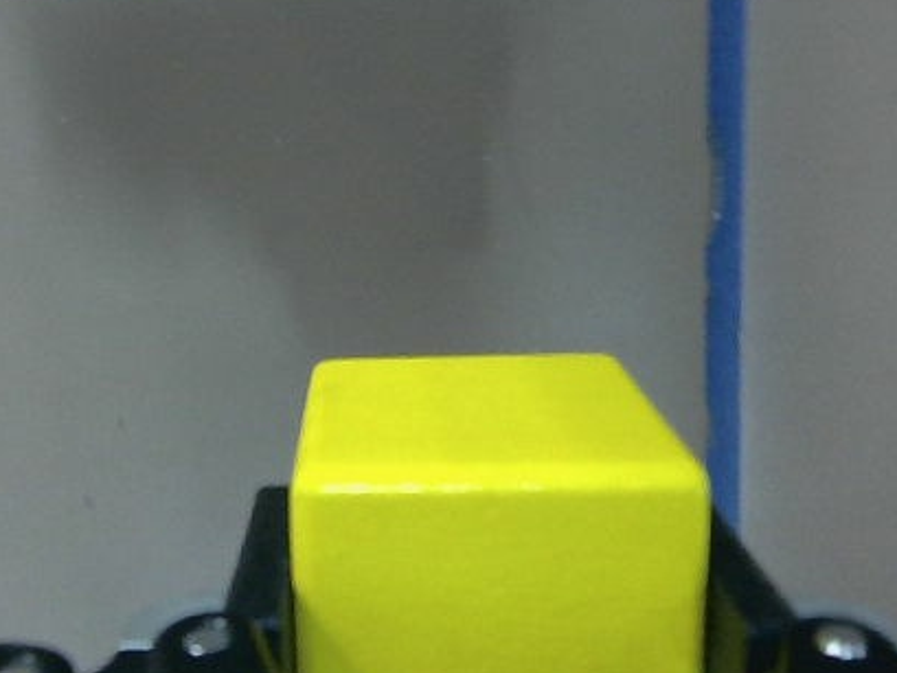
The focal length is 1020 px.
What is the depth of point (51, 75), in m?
0.250
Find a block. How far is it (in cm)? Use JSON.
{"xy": [501, 509], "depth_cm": 11.6}
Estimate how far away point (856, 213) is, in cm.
27.2
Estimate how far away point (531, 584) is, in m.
0.118
